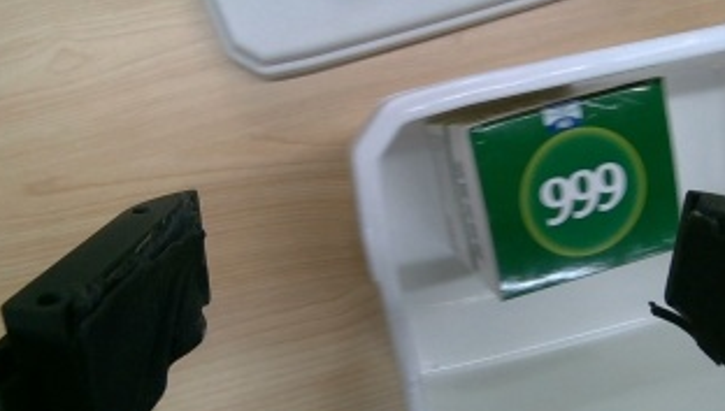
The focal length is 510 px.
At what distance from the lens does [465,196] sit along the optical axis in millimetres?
215

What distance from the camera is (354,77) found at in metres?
0.27

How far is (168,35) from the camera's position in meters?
0.26

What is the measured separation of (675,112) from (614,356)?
0.15m

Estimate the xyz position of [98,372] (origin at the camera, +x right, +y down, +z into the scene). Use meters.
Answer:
(-0.034, 0.022, 0.066)

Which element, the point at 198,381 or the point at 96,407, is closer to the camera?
the point at 96,407

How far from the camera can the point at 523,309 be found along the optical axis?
11.70 inches

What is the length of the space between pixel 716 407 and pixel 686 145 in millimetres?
146

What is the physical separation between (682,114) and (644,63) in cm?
17.2

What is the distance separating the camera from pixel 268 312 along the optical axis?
286 mm

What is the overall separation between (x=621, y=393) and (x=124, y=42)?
1.023 feet

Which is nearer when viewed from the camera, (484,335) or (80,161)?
(80,161)

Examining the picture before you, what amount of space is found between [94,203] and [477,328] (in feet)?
0.73

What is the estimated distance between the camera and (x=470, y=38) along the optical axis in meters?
0.27

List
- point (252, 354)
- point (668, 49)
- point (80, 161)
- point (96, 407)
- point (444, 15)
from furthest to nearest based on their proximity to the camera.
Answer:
point (252, 354) > point (80, 161) > point (444, 15) > point (668, 49) > point (96, 407)

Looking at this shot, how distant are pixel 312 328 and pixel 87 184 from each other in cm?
14.2

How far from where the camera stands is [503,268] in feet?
0.68

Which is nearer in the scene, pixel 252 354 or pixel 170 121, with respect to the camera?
pixel 170 121

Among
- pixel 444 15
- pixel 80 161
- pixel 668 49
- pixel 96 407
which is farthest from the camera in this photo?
pixel 80 161

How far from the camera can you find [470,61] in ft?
0.89

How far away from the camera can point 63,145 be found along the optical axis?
262 millimetres

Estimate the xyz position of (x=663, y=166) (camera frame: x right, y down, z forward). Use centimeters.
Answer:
(12.7, -1.7, 20.6)

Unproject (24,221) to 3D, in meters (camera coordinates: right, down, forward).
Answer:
(-0.174, 0.008, 0.267)
